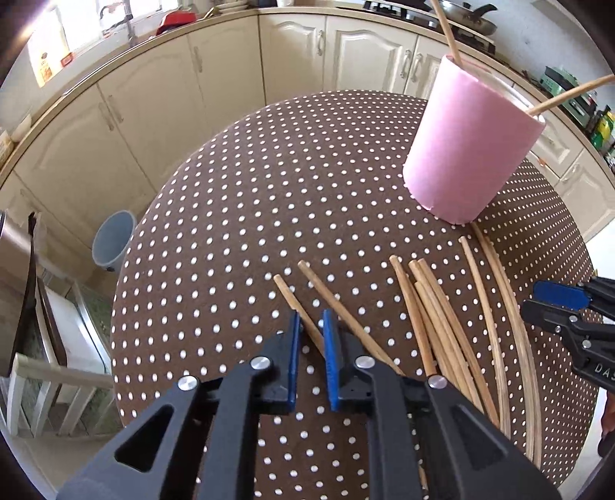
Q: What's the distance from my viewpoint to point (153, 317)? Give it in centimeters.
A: 12.9
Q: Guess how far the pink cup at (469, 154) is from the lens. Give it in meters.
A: 0.108
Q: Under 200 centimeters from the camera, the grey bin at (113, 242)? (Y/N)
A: Y
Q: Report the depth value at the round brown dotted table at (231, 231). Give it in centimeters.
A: 15.8
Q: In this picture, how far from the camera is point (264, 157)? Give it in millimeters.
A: 191
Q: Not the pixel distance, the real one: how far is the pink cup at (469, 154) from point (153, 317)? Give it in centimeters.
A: 22.5
